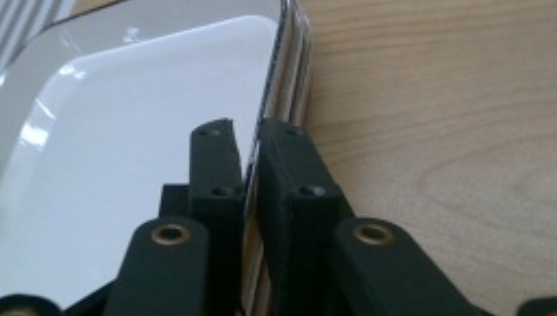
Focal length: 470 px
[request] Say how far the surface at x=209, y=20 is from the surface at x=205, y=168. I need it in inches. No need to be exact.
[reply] About 4 inches.
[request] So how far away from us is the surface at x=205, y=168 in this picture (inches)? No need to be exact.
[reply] About 3 inches.
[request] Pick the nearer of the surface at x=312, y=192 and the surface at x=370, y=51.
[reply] The surface at x=312, y=192.
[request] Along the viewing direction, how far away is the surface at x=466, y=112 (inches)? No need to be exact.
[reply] About 5 inches.
